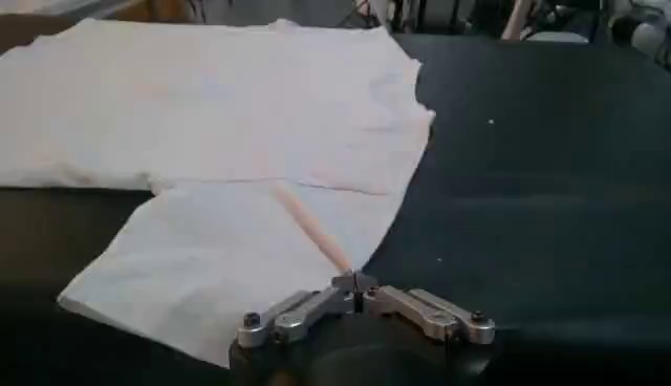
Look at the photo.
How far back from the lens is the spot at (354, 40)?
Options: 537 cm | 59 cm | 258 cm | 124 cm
59 cm
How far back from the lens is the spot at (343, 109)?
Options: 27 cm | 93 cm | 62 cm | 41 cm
41 cm
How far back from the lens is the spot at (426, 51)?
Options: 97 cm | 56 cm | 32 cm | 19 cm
56 cm
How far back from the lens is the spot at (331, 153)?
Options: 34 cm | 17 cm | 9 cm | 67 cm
34 cm
